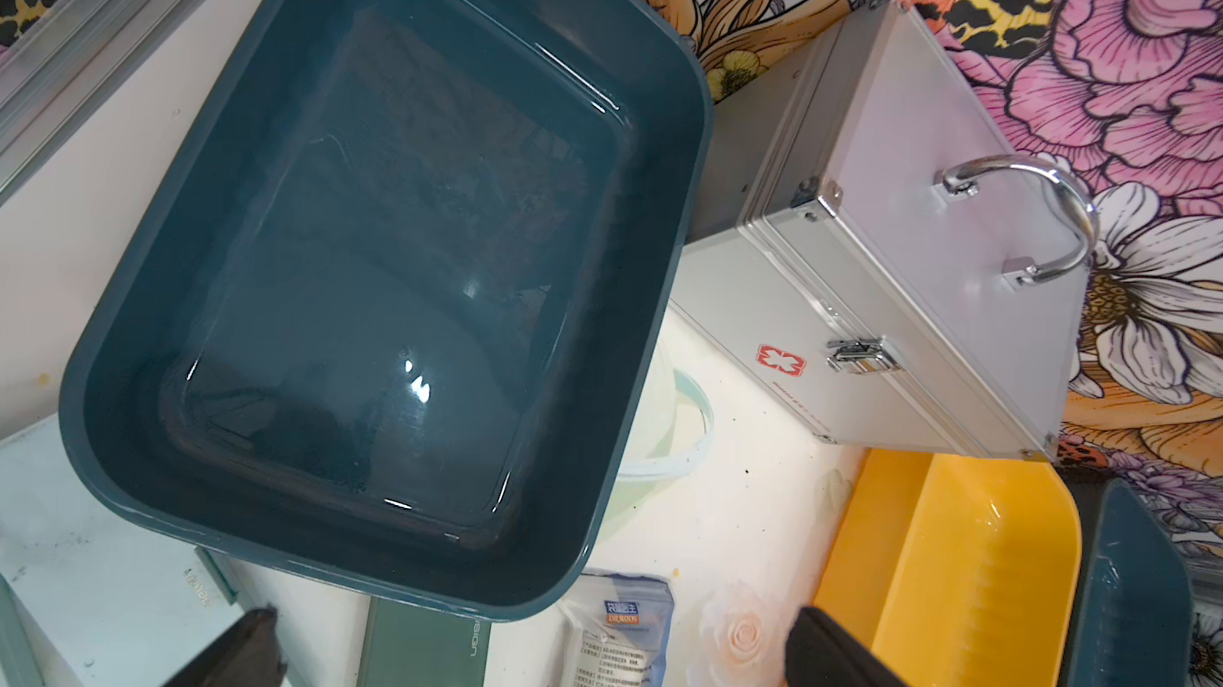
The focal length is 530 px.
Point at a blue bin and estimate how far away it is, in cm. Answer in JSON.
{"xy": [355, 372], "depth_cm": 30.7}
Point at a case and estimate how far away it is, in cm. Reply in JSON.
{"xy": [881, 275], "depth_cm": 27.8}
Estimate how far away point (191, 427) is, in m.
0.269
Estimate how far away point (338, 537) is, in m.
0.270
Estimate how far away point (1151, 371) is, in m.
0.440
